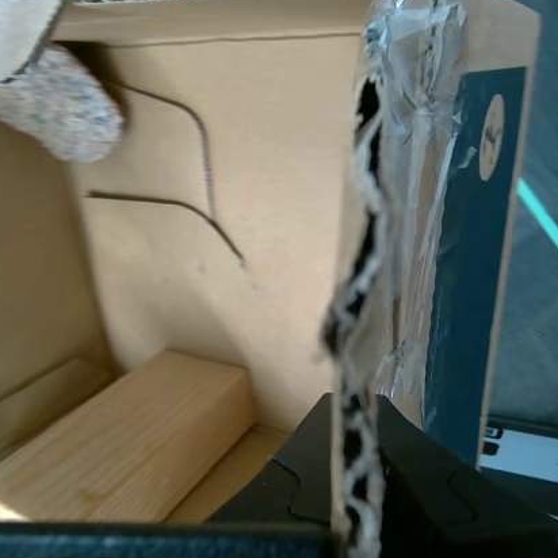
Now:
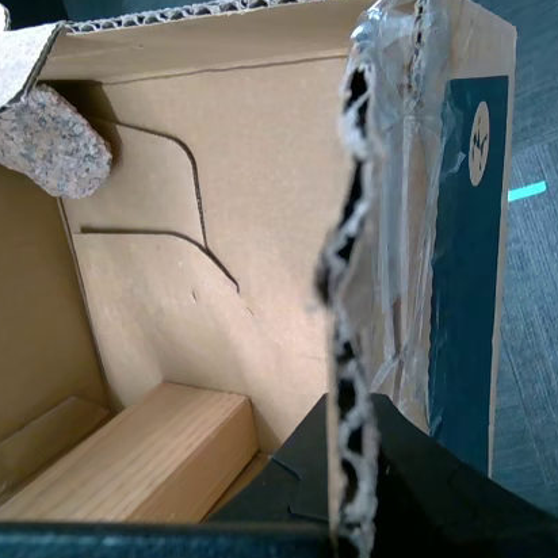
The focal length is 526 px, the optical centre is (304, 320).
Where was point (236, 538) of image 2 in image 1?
on the gripper
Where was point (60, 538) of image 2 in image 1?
on the gripper
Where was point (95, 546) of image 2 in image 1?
on the gripper
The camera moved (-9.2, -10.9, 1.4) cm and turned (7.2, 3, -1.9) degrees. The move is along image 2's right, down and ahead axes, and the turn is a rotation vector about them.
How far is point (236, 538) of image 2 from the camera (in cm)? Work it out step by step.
In image 1: it moves with the camera, so can't triangulate
Depth ≈ 3.4 cm
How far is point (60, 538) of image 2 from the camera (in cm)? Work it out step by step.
In image 1: it moves with the camera, so can't triangulate
Depth ≈ 3.4 cm
